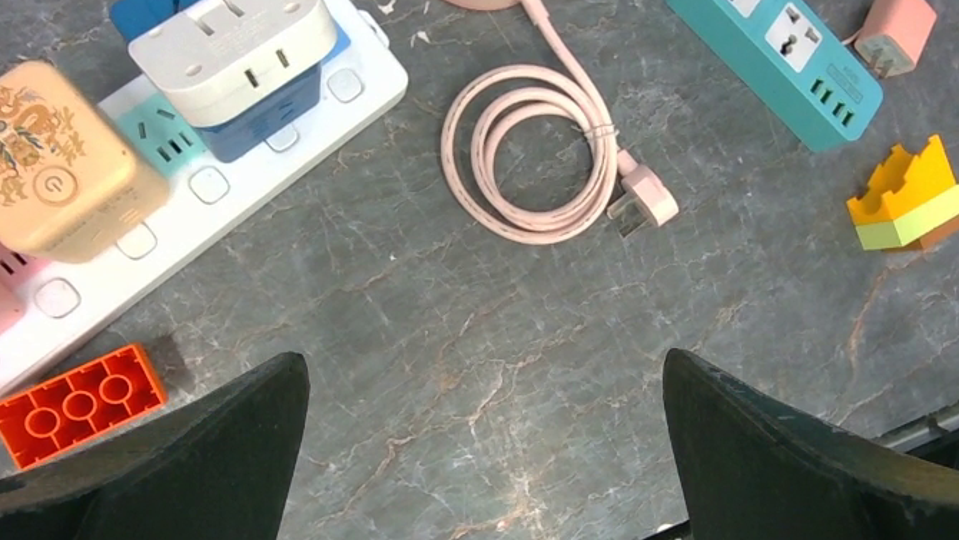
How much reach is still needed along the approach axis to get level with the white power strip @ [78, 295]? 0.096m.
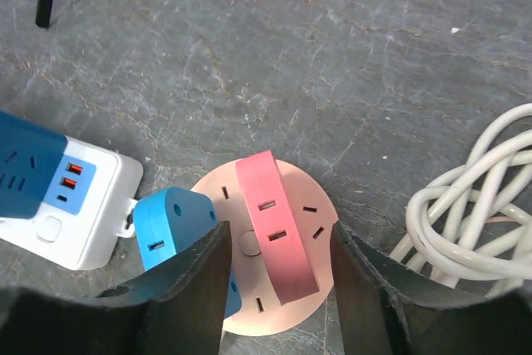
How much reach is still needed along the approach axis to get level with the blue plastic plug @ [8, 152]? 0.053m.
